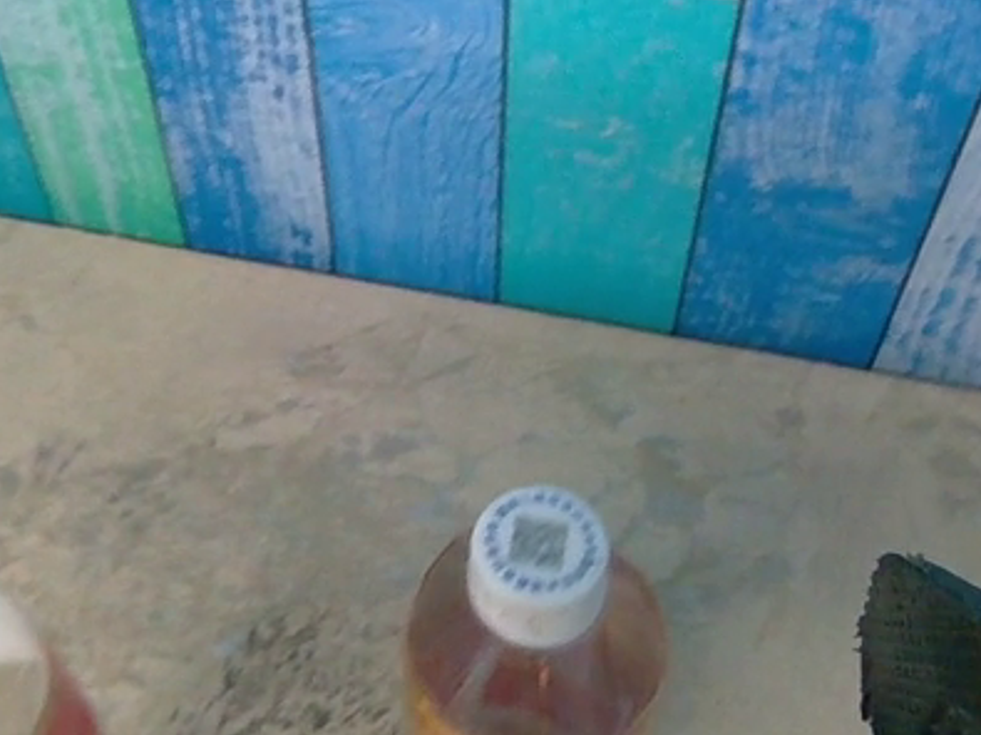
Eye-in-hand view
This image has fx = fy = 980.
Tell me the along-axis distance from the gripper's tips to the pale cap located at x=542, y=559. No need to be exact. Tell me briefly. Still 9 centimetres.
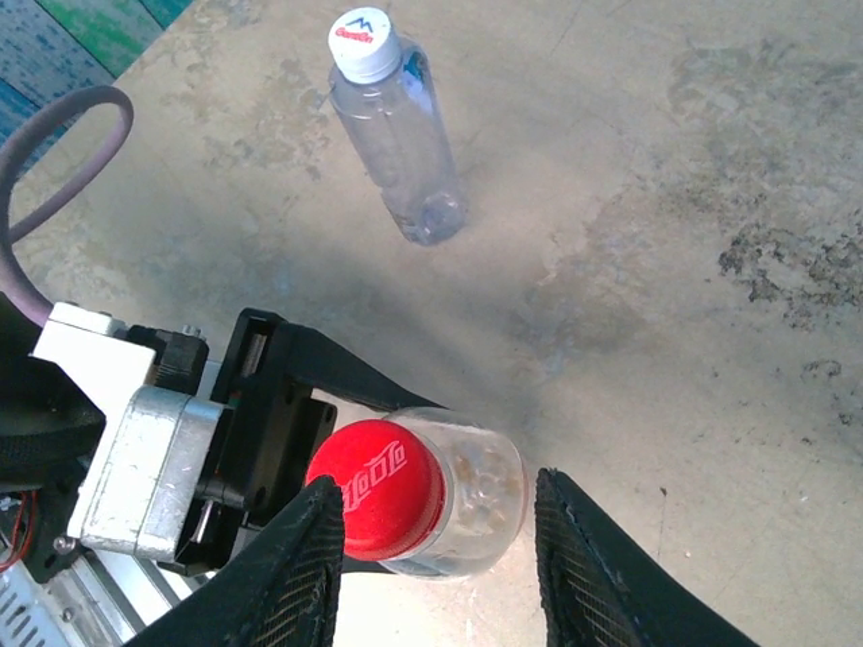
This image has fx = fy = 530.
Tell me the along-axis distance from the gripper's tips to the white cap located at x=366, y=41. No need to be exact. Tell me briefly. Still 21 centimetres.
